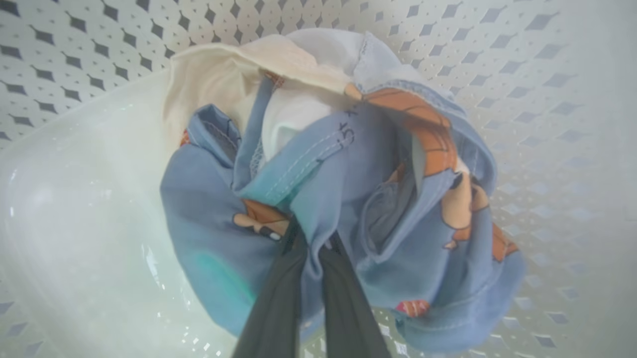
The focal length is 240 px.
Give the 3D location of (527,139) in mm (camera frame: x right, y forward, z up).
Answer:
(172, 194, 27)

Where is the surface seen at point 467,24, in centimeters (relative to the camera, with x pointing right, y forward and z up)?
(11.1, 17.6, 11.1)

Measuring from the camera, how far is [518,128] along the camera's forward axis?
0.632ft

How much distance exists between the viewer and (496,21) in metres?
0.19

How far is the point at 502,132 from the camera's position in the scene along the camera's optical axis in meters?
0.19

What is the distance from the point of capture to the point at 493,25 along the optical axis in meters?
0.18

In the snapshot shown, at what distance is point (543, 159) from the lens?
19.5 centimetres

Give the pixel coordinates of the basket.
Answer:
(527,74)

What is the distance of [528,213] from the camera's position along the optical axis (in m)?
0.19

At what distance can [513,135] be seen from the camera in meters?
0.19

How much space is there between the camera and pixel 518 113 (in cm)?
19.1
